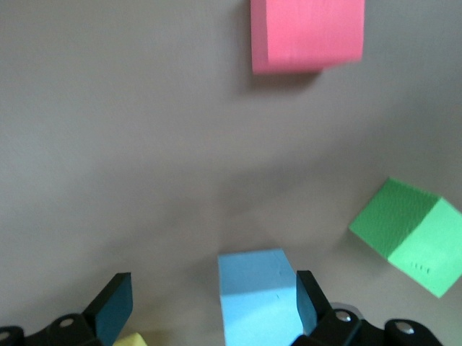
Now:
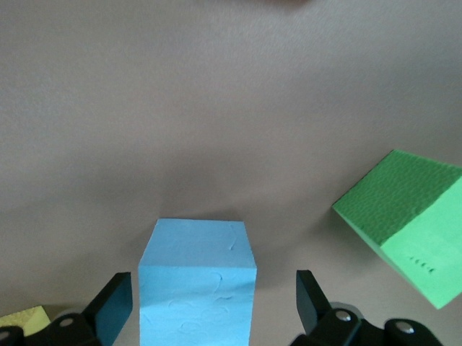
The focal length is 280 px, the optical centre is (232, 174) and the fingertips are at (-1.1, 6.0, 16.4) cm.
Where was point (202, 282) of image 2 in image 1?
[265, 301]
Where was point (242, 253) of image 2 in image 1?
[289, 276]
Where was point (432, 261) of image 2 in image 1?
[427, 263]
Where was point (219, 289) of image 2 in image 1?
[278, 305]
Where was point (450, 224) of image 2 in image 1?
[436, 236]
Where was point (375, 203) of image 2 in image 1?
[379, 224]
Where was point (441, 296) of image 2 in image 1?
[439, 288]
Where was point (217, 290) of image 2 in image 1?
[277, 306]
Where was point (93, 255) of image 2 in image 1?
[173, 289]
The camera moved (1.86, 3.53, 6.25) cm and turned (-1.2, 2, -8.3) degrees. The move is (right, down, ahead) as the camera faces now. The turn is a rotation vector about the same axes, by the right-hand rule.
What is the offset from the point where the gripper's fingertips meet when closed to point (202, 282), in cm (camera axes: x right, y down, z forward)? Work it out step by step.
In image 1: (265, 301)
Lens distortion: small
With the camera's turn undone = (265, 301) rotated by (1.2, -2, 8.3) degrees = (237, 296)
Shift in x = 237 - 202 = 35 px
Pixels from centre = 237 - 232 = 5 px
Depth = (focal length × move right - pixels from centre × move ahead) / shift = (280 × 1.86 - 5 × 6.25) / 35 = (520.8 - 31.25) / 35 = 489.55 / 35 = 14.0 cm
Right of the camera = (x - centre x) × depth / focal length = (202 - 232) × 14.0 / 280 = -1.5 cm
Down from the camera = (y - centre y) × depth / focal length = (282 - 174) × 14.0 / 280 = 5.4 cm
Offset = (right, down, depth) - fingertips = (-1.5, 5.4, 14.0) - (-1.1, 6.0, 16.4) = (-0.4, -0.6, -2.4) cm
Would closing now pinch that exact spot? yes
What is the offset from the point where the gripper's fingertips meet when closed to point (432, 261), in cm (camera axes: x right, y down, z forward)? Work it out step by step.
In image 1: (427, 263)
Lens distortion: small
With the camera's turn undone = (427, 263) rotated by (1.2, -2, 8.3) degrees = (398, 280)
Shift in x = 398 - 432 = -34 px
Pixels from centre = 398 - 232 = 166 px
Depth = (focal length × move right - pixels from centre × move ahead) / shift = (280 × 1.86 - 166 × 6.25) / (-34) = (520.8 - 1037.5) / (-34) = -516.7 / (-34) = 15.2 cm
Right of the camera = (x - centre x) × depth / focal length = (432 - 232) × 15.2 / 280 = 10.9 cm
Down from the camera = (y - centre y) × depth / focal length = (261 - 174) × 15.2 / 280 = 4.7 cm
Offset = (right, down, depth) - fingertips = (10.9, 4.7, 15.2) - (-1.1, 6.0, 16.4) = (12.0, -1.3, -1.2) cm
Would closing now pinch that exact spot? no
